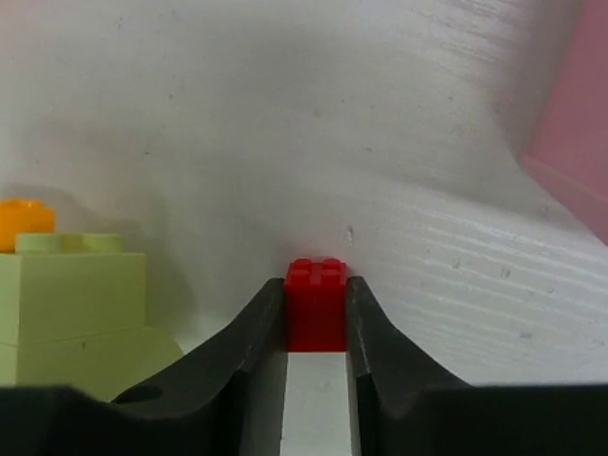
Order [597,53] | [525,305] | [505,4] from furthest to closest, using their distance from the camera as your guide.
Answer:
[525,305]
[505,4]
[597,53]

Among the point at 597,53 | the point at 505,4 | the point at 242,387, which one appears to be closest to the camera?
the point at 242,387

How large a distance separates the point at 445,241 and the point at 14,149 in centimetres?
12.5

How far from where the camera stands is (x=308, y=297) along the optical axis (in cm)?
13.1

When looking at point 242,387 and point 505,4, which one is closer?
point 242,387

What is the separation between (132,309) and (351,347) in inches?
2.70

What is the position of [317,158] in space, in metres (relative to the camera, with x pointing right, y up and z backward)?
(0.004, 0.019, -0.144)

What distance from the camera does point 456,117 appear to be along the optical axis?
0.444ft

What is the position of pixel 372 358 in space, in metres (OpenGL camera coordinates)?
(0.011, -0.021, -0.087)

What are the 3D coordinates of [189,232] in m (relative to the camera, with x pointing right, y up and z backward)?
(-0.032, -0.001, -0.156)

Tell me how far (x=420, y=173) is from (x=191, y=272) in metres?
0.072

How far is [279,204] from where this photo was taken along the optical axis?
15.0 centimetres

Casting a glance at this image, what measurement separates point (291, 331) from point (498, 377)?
8.2cm

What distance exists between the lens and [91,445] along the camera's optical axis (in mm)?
35

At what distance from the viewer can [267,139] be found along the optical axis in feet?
0.475

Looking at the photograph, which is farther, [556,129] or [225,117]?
[225,117]

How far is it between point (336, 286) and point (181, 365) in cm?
5.6

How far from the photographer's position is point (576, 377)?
150 millimetres

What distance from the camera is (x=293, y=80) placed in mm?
139

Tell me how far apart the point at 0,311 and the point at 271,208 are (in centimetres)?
6.8

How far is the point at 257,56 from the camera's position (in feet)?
0.457

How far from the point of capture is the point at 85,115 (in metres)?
0.151
